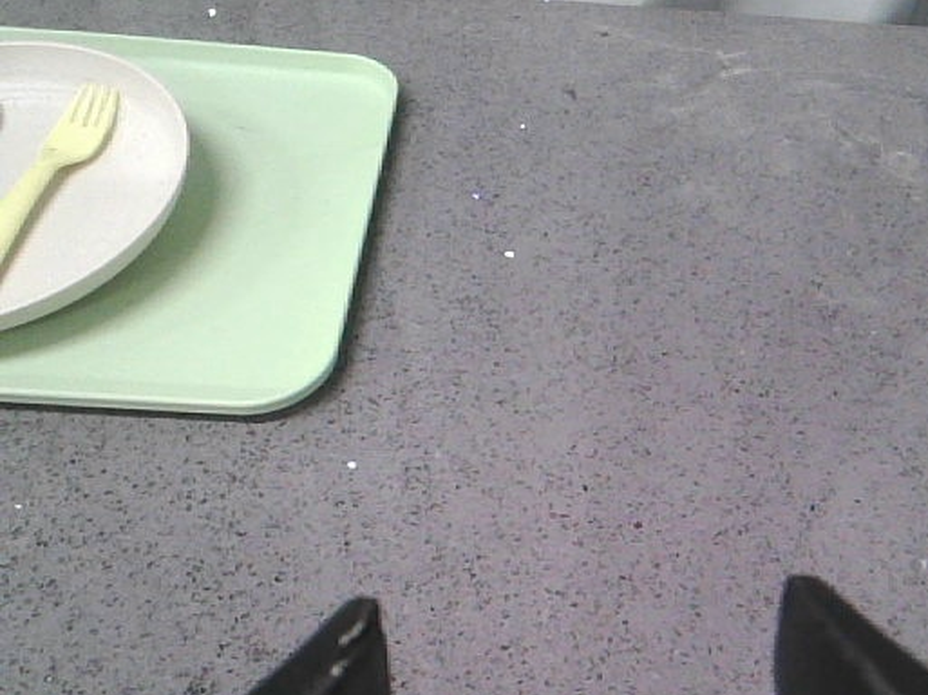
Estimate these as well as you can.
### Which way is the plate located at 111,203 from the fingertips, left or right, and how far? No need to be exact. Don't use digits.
left: twenty-three centimetres

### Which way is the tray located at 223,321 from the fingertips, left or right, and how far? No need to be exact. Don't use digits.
left: sixteen centimetres

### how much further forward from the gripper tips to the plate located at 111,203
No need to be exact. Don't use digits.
thirty-five centimetres

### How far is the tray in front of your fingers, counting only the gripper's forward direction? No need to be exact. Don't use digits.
twenty-nine centimetres

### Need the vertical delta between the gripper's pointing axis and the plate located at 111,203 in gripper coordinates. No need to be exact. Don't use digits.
up: one centimetre

